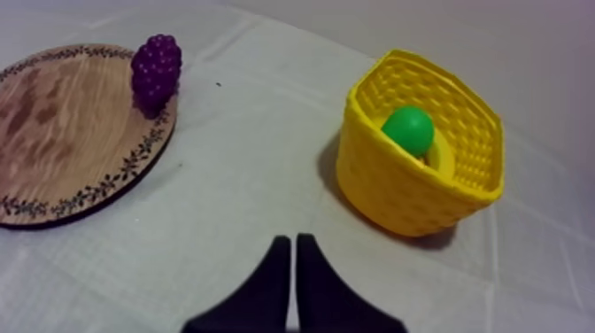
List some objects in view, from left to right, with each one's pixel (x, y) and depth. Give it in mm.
1. round wooden board: [73, 136]; 309 mm
2. purple toy grapes: [156, 65]; 340 mm
3. yellow woven basket: [397, 191]; 300 mm
4. green ball: [411, 127]; 400 mm

